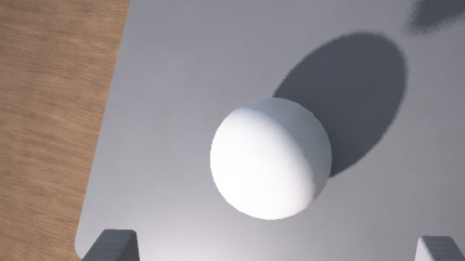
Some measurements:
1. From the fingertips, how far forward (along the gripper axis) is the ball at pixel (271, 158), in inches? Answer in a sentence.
The gripper's remaining advance to be level with the ball at pixel (271, 158) is 1.8 in.
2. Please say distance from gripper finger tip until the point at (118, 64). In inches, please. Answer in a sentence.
The point at (118, 64) sits 7.1 in from the gripper's fingertips.
